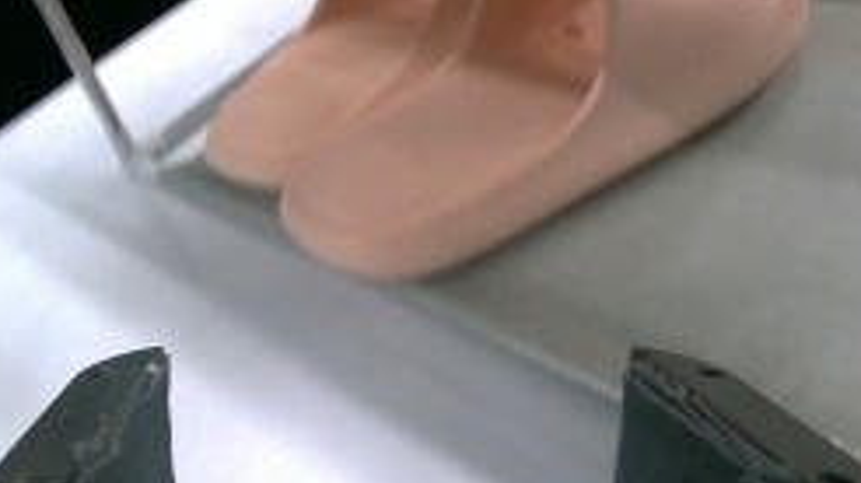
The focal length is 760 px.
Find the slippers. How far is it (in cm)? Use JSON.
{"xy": [498, 85], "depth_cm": 32.2}
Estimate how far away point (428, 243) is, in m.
0.28
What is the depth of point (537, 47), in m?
0.34
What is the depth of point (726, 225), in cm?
27.3
